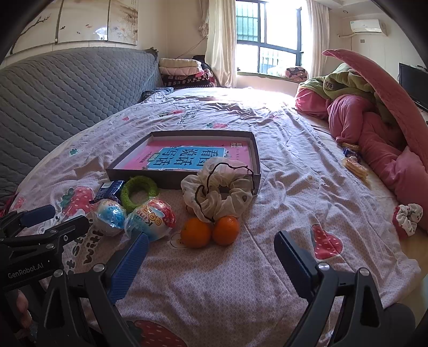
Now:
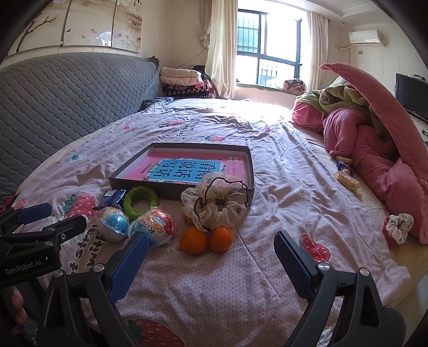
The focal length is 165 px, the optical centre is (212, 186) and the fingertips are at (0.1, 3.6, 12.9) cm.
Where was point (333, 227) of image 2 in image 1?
[344, 216]
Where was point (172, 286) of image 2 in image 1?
[173, 284]
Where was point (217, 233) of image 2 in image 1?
[221, 224]
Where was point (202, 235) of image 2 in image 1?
[205, 226]
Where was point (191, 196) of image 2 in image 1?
[191, 184]
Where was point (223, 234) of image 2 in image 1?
[228, 225]
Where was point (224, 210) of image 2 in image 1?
[229, 198]
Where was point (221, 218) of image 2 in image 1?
[226, 207]
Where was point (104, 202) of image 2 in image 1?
[101, 194]
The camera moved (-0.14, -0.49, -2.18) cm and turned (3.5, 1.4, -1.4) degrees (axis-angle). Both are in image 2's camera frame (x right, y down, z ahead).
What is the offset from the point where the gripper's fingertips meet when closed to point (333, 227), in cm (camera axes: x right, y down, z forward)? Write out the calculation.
Same point in image 1: (344, 216)
Lens distortion: too large to triangulate
Depth by eye ~ 23.0 cm
Right of the camera ~ 21.6 cm
Down from the camera ~ 7.4 cm
Offset = (right, down, depth) - fingertips = (21.6, 7.4, 23.0) - (0.1, 3.6, 12.9) = (21.5, 3.8, 10.1) cm
Between the fingers? no
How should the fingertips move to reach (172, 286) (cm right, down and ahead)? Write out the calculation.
Same point in image 1: (173, 284)
Lens distortion: too large to triangulate
Depth by eye ~ 16.6 cm
Right of the camera ~ -4.7 cm
Down from the camera ~ 11.9 cm
Offset = (right, down, depth) - fingertips = (-4.7, 11.9, 16.6) - (0.1, 3.6, 12.9) = (-4.8, 8.3, 3.7) cm
Between the fingers? no
